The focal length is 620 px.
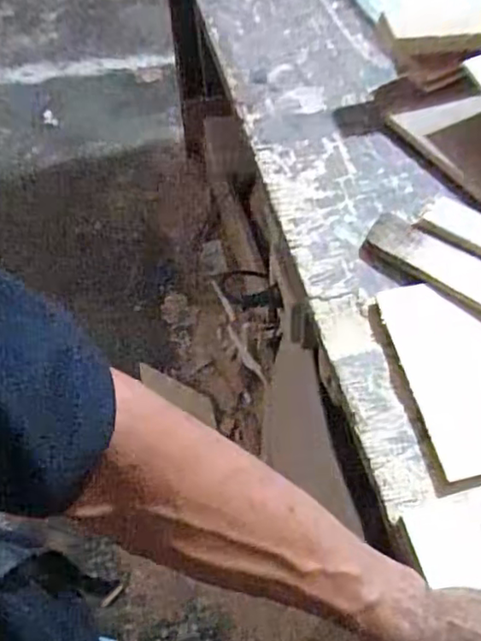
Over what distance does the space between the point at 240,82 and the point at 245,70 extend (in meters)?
0.016

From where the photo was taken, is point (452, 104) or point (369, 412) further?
point (452, 104)

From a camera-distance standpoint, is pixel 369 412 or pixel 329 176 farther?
pixel 329 176

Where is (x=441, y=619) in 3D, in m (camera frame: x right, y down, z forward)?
(0.116, 0.171, 0.328)

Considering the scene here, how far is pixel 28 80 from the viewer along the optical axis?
211.0 centimetres

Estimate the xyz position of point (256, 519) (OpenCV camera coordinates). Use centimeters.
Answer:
(0.9, 10.1, 30.2)

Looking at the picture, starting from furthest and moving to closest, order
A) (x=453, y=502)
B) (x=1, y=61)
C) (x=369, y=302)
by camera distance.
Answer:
(x=1, y=61) > (x=369, y=302) > (x=453, y=502)

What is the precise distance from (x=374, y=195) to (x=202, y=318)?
964mm

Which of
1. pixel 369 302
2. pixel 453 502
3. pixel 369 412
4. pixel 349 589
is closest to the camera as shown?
pixel 349 589

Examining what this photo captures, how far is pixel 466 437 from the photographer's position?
443mm

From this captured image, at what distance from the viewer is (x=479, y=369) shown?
0.470 m

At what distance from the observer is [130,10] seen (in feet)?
7.416

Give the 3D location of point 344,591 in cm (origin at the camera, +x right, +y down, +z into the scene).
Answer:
(5.6, 14.6, 31.3)

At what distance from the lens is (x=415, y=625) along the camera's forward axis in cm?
32.0

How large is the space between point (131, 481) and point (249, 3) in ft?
2.009

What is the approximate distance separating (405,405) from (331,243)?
0.161m

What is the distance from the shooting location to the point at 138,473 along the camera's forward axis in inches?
10.90

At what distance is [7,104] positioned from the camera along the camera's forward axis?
2061 mm

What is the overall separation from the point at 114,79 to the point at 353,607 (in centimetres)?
201.8

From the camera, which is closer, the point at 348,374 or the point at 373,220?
the point at 348,374

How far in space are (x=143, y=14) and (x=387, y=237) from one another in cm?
195.0

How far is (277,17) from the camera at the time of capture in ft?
2.365

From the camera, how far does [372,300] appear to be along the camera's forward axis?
0.514m
